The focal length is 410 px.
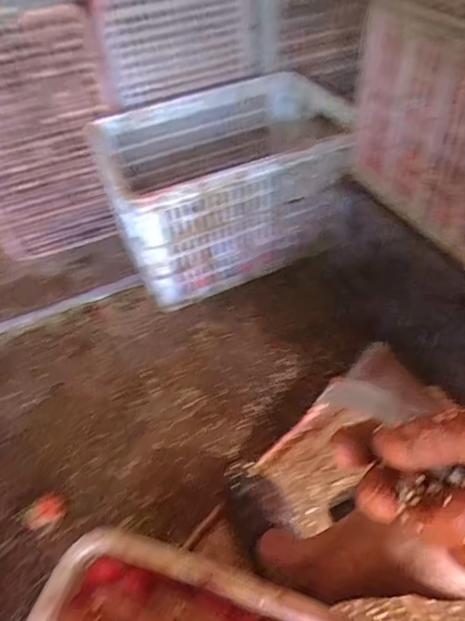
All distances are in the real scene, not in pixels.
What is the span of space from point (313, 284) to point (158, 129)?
0.436m

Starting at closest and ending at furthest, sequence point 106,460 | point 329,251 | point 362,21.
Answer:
point 362,21 → point 106,460 → point 329,251

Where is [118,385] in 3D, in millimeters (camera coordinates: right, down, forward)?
(-221, 145, 797)

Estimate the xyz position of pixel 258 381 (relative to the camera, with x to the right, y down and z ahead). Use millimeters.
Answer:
(51, 137, 789)

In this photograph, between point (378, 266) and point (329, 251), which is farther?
point (329, 251)

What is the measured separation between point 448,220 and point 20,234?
84.8cm

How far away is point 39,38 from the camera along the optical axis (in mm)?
698

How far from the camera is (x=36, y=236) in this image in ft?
3.014

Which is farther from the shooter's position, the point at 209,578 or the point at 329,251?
the point at 329,251

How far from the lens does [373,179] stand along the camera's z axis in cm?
62.6

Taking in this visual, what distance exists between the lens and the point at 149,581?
371 millimetres

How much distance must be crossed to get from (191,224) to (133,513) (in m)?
0.481

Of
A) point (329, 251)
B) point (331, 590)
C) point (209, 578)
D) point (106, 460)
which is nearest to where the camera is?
point (209, 578)

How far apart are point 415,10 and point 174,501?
2.392 feet

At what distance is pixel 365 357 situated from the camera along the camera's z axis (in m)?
0.713

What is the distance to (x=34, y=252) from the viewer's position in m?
0.926

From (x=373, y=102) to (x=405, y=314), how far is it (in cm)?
32.4

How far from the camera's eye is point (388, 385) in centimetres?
70.2

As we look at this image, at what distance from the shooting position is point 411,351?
688 mm

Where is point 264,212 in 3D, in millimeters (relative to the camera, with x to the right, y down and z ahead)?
(57, -178, 744)

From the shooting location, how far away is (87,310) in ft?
2.960

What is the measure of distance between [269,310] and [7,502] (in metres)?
0.575

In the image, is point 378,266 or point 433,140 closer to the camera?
point 433,140
